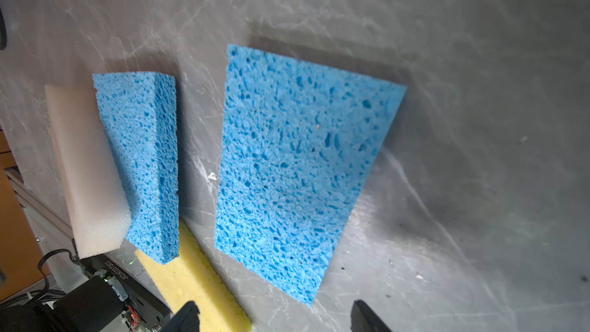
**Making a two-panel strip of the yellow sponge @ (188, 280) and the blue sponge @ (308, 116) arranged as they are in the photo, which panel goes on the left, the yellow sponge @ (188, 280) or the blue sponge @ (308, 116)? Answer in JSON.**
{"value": "the yellow sponge"}

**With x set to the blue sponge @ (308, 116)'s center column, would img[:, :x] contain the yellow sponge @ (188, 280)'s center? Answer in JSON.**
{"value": "yes"}

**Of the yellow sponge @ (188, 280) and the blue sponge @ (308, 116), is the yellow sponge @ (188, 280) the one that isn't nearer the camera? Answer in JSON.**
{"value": "yes"}

